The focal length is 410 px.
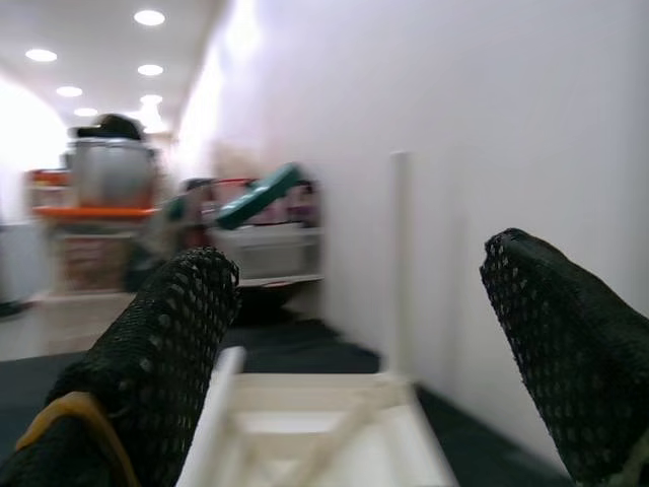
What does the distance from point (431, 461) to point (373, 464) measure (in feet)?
0.216

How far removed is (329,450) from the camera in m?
0.472

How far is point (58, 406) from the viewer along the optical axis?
2.29 inches

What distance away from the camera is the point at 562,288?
7.1 cm

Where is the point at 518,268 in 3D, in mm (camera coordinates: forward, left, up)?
(82, -39, -6)

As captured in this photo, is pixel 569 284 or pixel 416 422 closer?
pixel 569 284

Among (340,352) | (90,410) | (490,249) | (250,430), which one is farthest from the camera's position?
(340,352)

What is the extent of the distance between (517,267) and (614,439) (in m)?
0.033

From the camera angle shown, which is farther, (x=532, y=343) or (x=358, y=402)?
(x=358, y=402)

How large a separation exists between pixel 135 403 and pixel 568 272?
0.250 ft

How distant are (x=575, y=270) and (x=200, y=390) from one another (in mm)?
73

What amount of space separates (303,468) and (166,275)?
0.438 meters

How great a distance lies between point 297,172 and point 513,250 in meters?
1.013

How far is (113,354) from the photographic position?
6.2cm

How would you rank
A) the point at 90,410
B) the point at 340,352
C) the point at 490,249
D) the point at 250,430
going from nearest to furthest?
1. the point at 90,410
2. the point at 490,249
3. the point at 250,430
4. the point at 340,352

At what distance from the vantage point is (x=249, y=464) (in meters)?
0.443

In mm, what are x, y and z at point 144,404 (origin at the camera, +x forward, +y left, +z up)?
(62, 28, -25)

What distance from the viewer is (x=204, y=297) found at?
0.268 feet

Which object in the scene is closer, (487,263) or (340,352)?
(487,263)

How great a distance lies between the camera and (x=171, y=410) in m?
0.067

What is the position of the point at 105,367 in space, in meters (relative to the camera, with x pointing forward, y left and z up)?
(0.060, 0.033, -0.019)

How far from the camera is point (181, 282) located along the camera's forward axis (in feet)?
0.251

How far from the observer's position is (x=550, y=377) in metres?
0.073
